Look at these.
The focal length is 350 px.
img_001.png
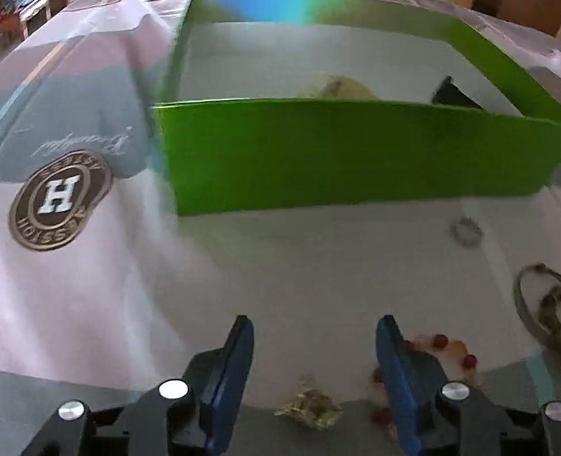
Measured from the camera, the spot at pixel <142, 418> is 65 mm away.
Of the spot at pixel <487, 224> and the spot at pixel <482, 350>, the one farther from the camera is the spot at pixel <487, 224>.
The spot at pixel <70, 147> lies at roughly 228 mm from the camera.
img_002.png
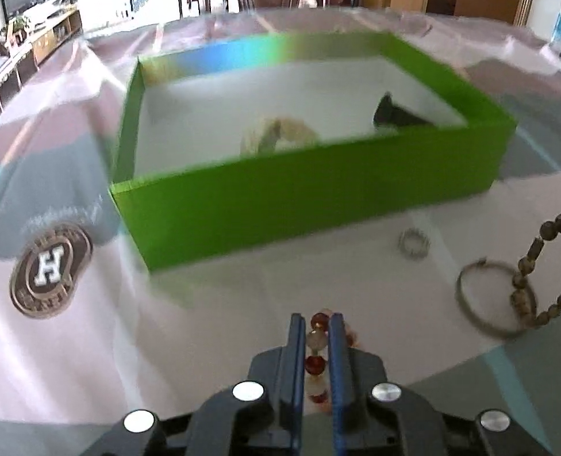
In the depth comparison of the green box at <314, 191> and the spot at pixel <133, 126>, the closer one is the green box at <314, 191>.
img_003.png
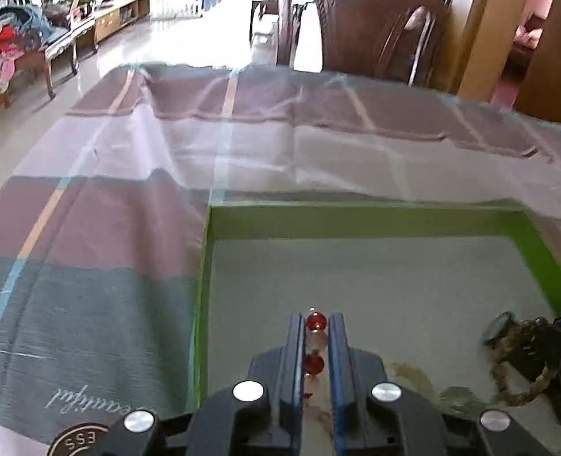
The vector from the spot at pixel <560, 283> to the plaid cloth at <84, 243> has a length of 421 mm.
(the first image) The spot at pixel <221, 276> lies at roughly 175 mm from the camera.
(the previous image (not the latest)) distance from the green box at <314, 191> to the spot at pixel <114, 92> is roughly 352 mm
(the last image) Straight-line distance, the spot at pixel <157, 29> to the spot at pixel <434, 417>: 4395 mm.
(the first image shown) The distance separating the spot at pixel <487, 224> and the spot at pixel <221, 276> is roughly 176 mm.
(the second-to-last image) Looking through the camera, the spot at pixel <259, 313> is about 200 mm away.
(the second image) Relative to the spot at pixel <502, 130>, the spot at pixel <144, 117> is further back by 93 mm.
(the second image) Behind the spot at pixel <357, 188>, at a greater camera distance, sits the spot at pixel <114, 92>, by 192 mm.
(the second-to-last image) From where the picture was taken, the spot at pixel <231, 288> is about 212 mm away.
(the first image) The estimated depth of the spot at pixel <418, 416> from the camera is 66 mm.
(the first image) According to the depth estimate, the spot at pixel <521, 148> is 188 mm from the camera.
